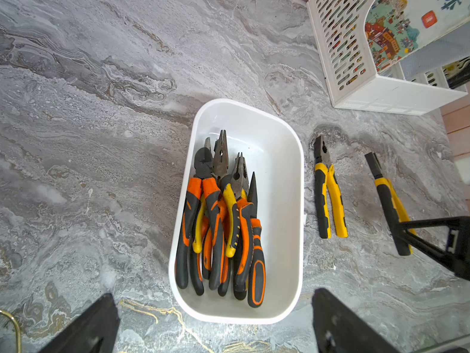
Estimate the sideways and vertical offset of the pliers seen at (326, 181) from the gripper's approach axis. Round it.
right by 20 cm; down by 7 cm
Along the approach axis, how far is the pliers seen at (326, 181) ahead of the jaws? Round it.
about 26 cm
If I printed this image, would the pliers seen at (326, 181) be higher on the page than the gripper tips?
yes
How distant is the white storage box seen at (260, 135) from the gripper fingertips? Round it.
about 26 cm
